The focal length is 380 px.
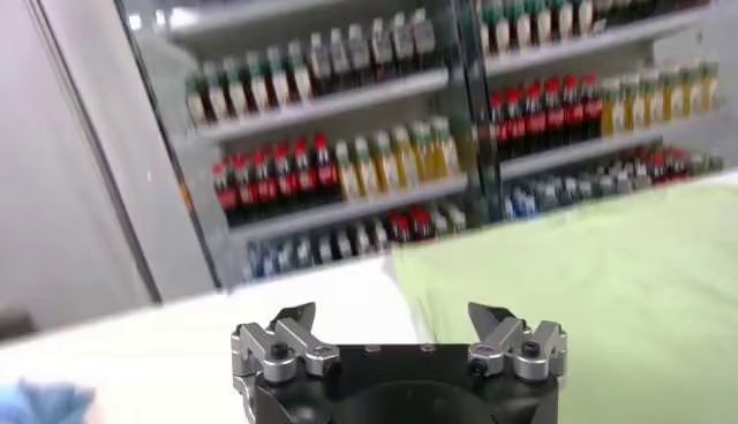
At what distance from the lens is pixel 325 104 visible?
1.158m

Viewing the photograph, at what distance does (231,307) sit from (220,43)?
0.993m

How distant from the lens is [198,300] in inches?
20.41

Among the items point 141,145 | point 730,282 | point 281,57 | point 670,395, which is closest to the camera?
point 670,395

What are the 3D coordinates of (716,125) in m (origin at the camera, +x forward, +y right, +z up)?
(1.417, 1.305, 0.350)

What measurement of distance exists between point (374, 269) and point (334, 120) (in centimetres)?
90.5

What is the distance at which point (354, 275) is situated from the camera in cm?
49.7

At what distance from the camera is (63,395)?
1.209 ft

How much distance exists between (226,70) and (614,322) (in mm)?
1202

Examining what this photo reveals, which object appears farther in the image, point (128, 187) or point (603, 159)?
point (128, 187)

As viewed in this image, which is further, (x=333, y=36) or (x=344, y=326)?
(x=333, y=36)

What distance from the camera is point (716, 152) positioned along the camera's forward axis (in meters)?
1.420

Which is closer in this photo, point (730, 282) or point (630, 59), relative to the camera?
point (730, 282)

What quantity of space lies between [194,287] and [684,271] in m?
1.771

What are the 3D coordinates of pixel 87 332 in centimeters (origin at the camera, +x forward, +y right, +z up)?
(50.0, -37.5, -15.2)

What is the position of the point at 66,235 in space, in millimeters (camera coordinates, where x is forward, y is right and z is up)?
(1640, -1319, -76)

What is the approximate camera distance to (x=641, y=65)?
131.9 cm

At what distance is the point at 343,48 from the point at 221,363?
1.046 m

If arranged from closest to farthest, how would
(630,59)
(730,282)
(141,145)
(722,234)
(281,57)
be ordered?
(730,282), (722,234), (281,57), (630,59), (141,145)

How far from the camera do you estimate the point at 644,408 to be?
25.3 centimetres

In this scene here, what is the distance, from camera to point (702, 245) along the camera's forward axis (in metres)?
0.406

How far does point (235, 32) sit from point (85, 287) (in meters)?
1.387

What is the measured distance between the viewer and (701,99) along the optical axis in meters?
1.291
